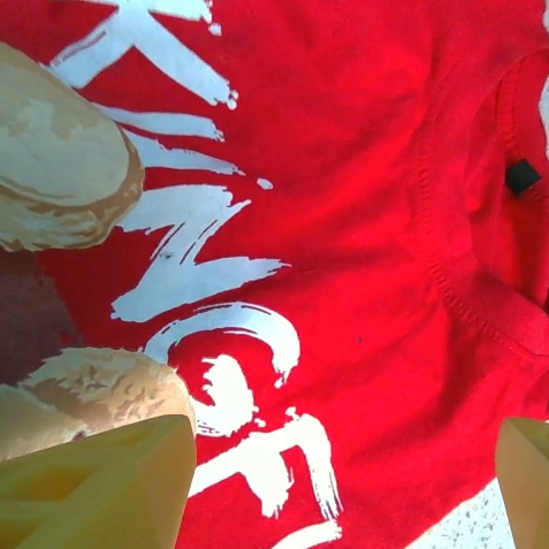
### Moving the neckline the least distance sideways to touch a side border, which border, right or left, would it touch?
right

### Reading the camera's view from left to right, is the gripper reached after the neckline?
no

